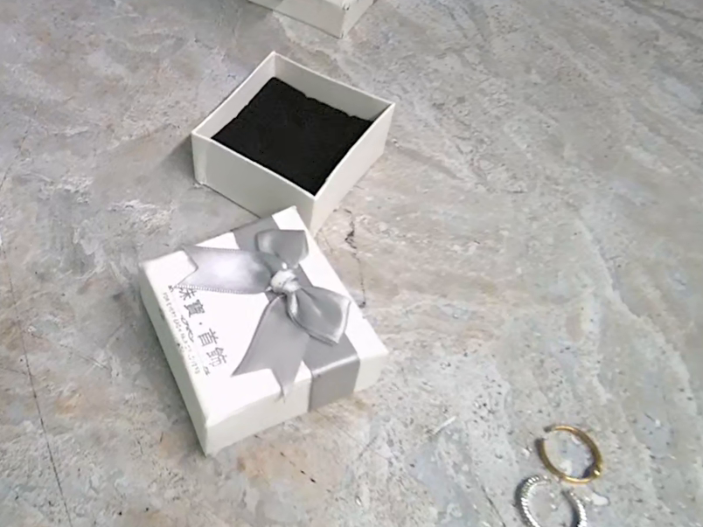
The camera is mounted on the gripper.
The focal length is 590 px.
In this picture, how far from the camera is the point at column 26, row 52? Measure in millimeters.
It's roughly 352 millimeters from the lens.
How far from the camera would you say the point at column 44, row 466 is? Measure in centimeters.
I'd estimate 21.9 centimeters.
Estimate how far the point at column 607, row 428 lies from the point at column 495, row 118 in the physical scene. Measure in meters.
Around 0.163 meters.
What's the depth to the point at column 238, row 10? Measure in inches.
That's 15.7 inches.
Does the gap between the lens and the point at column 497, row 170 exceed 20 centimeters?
yep
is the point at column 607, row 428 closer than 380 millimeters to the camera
yep
